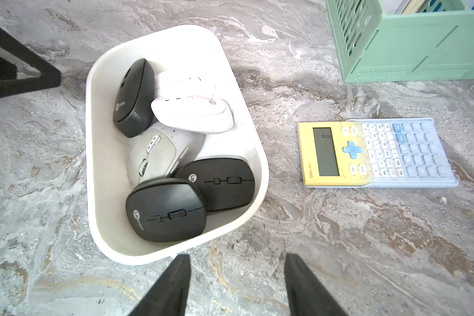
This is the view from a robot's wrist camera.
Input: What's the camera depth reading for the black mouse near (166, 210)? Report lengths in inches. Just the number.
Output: 6.9
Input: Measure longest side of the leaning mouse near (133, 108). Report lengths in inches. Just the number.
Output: 3.9
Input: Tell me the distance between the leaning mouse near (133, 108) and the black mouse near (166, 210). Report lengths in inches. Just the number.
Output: 4.8
